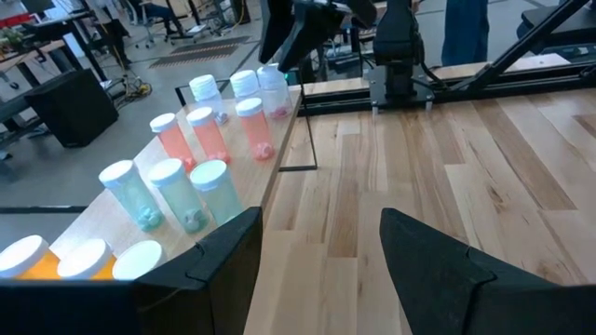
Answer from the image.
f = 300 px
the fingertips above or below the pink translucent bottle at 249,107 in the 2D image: below
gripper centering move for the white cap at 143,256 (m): 0.095 left / 0.045 down
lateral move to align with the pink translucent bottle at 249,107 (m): 0.062 left
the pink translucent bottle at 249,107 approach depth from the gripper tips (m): 0.207
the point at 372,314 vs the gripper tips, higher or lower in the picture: lower
